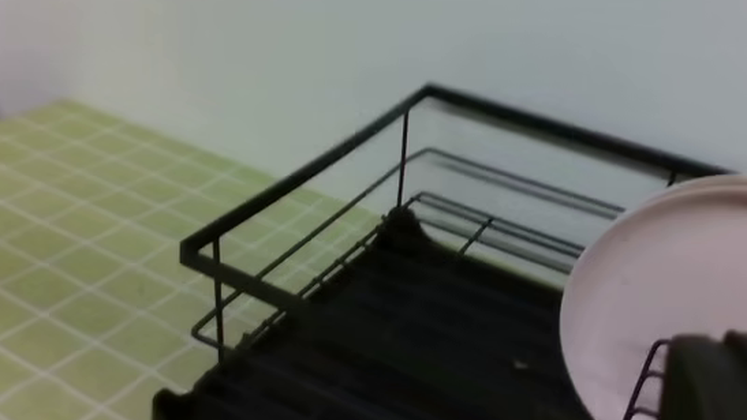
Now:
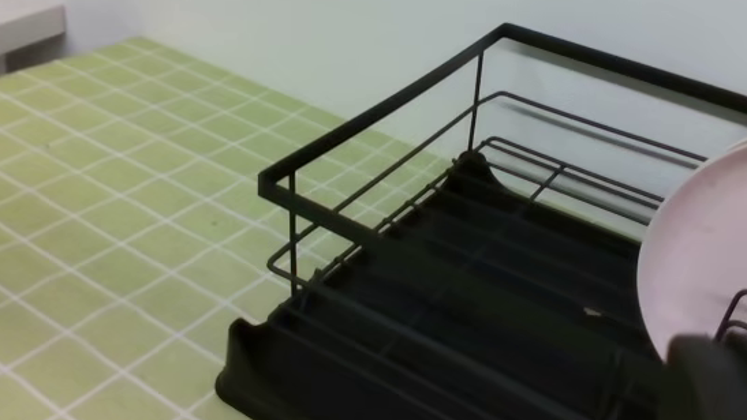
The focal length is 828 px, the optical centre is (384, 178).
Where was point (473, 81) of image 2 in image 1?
[399, 139]
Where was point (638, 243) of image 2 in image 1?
[560, 295]
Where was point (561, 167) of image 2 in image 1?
[489, 220]
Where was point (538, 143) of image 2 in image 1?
[465, 198]
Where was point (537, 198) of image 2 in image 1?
[466, 252]
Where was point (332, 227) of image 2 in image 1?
[255, 292]
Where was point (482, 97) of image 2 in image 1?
[409, 155]
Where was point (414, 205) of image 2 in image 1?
[344, 263]
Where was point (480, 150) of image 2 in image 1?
[409, 206]
